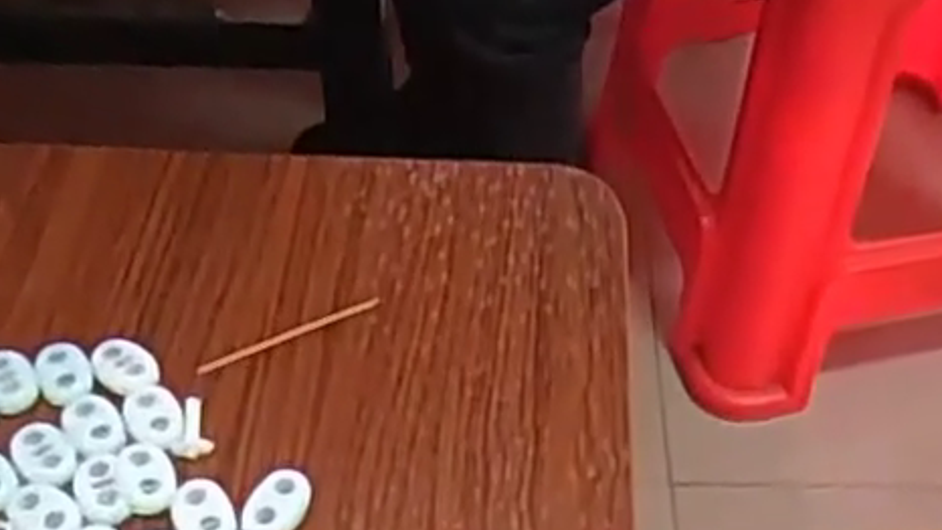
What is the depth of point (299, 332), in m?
0.39
